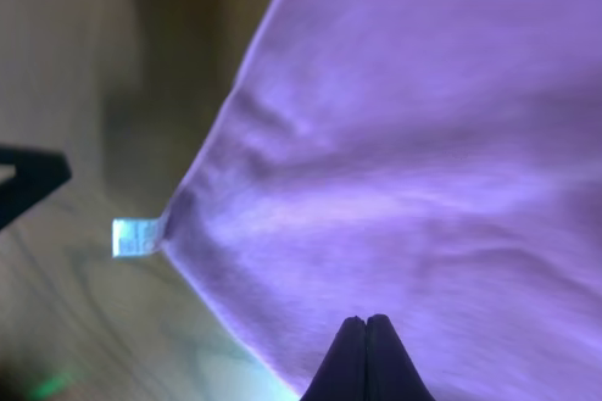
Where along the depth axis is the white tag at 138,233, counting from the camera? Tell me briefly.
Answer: From the viewpoint of this photo, the white tag at 138,233 is 254mm away.
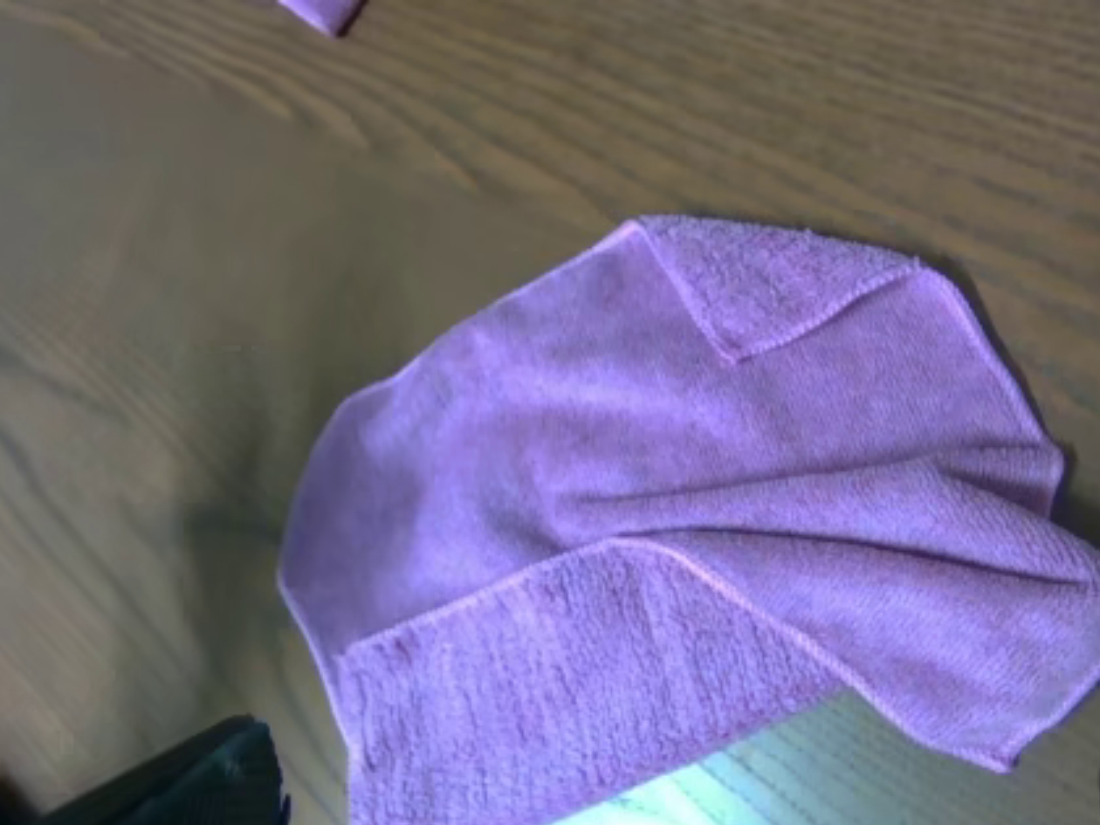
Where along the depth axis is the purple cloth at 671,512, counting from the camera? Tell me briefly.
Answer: From the viewpoint of this photo, the purple cloth at 671,512 is 309mm away.
